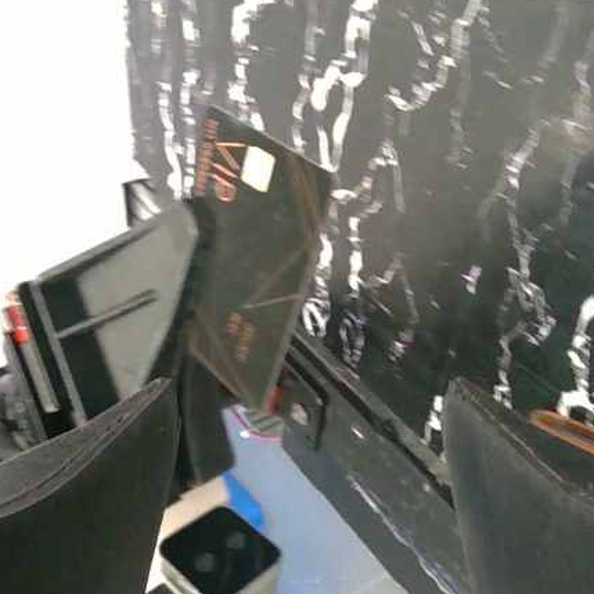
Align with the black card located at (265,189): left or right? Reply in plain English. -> With respect to the fingers, the black card located at (265,189) is located on the left.
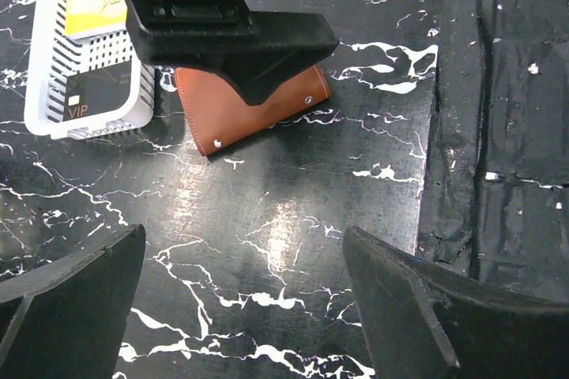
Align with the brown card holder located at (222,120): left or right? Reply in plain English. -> With respect to the fingers, the brown card holder is located on the left.
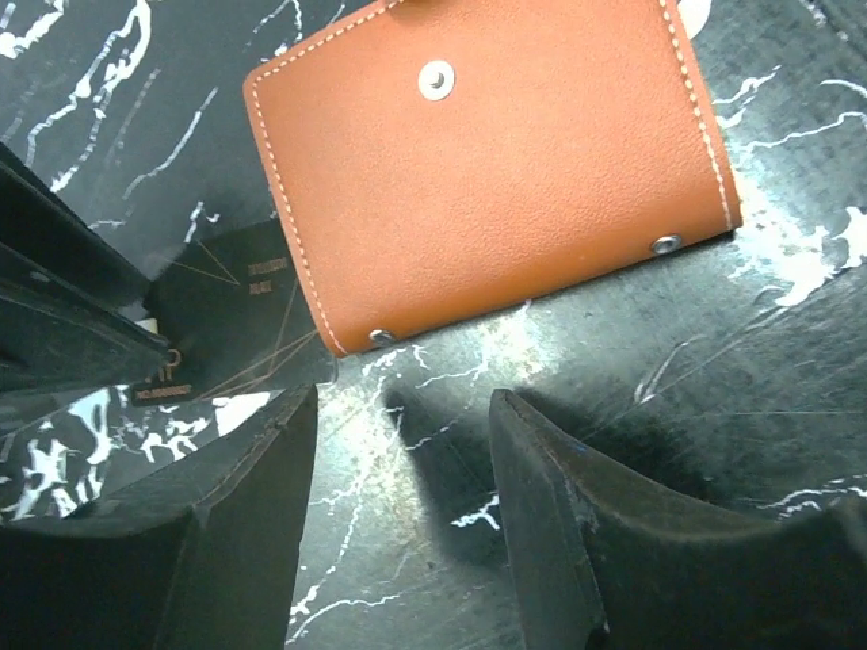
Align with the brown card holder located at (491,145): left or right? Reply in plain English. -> With respect to the fingers, the brown card holder is located on the right.
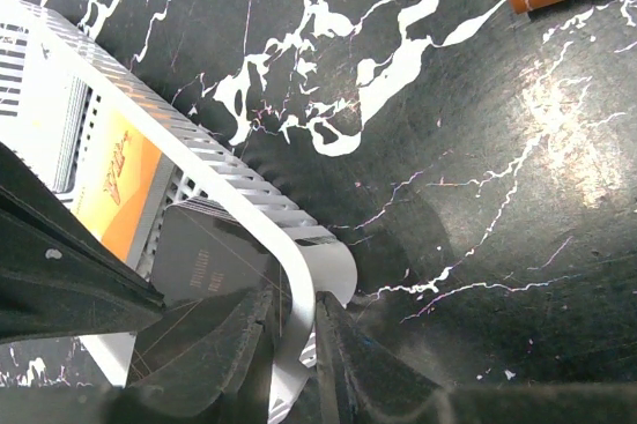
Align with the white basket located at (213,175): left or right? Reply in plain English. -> With respect to the fingers, the white basket located at (213,175) is located on the left.
